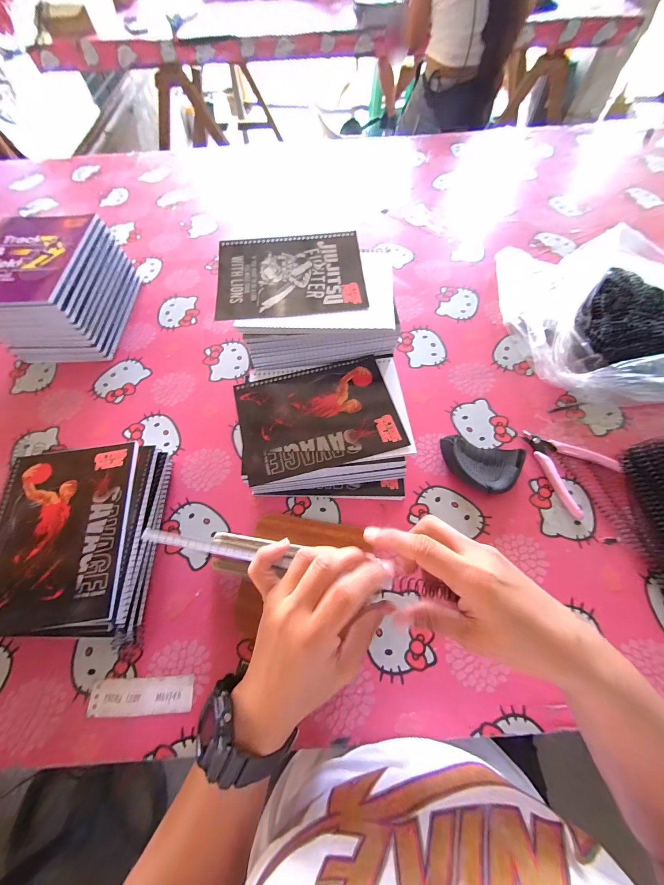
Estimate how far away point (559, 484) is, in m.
0.41
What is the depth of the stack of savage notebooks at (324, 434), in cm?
42.7
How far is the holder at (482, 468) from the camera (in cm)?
41.8
